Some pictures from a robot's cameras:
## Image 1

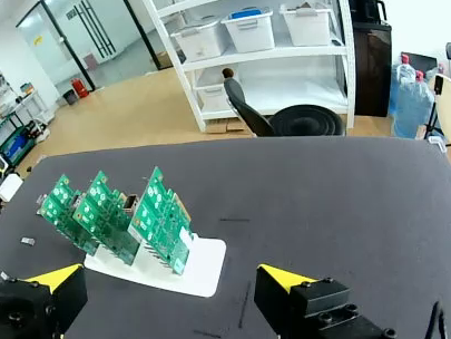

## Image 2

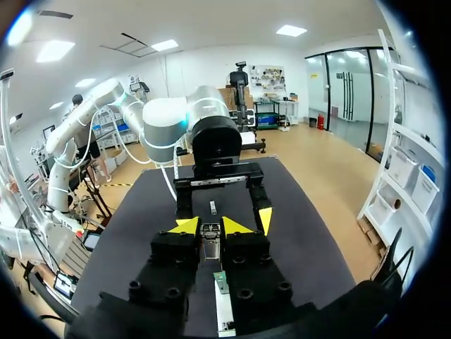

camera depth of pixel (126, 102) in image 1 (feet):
9.2
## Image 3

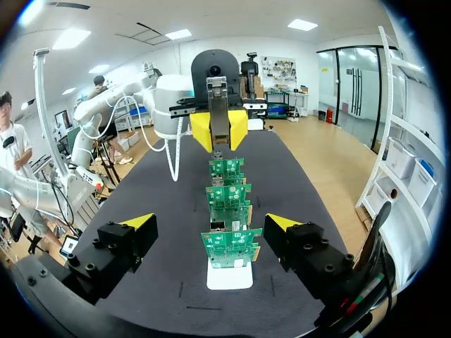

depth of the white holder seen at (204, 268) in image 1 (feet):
0.9
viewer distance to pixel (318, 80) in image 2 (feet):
9.9
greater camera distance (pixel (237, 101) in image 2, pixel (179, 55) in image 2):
pixel (179, 55) in image 2
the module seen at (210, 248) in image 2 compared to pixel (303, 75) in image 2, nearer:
module seen at (210, 248) in image 2
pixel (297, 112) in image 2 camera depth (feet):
12.9
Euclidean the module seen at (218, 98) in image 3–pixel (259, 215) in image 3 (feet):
1.0
